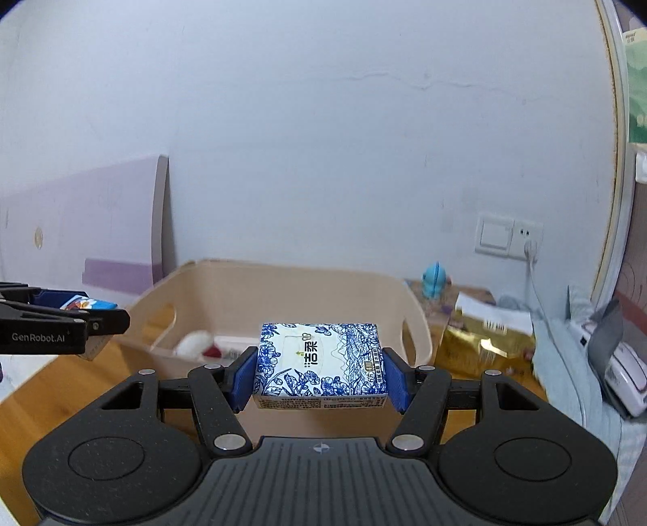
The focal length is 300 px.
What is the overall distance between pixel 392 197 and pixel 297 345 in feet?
1.820

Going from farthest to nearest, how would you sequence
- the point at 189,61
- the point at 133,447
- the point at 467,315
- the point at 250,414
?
the point at 189,61, the point at 467,315, the point at 250,414, the point at 133,447

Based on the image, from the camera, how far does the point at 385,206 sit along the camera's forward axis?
631 millimetres

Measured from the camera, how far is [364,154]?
598 mm

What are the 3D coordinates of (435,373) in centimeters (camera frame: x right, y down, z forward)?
(3.8, 3.0, 9.3)

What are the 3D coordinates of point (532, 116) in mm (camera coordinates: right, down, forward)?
(465, -372, 469)

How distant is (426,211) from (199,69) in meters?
0.668

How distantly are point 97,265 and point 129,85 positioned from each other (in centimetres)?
57.0

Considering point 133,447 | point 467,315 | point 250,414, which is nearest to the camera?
point 133,447

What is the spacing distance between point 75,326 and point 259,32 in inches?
29.09

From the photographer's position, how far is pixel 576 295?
0.567 m

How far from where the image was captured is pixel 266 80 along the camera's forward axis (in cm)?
57.0

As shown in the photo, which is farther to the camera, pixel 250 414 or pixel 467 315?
pixel 467 315

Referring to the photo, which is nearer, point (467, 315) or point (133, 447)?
point (133, 447)

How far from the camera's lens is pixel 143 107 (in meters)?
0.642

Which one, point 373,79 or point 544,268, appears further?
point 544,268

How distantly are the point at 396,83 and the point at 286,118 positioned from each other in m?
0.255

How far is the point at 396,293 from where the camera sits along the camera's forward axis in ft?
1.192

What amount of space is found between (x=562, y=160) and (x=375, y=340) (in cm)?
70.4

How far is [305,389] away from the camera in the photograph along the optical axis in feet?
0.391

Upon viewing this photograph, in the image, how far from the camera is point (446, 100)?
511 millimetres

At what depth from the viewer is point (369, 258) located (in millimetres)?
683

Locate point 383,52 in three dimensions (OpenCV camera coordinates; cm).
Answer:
(13.2, -49.7, 49.7)
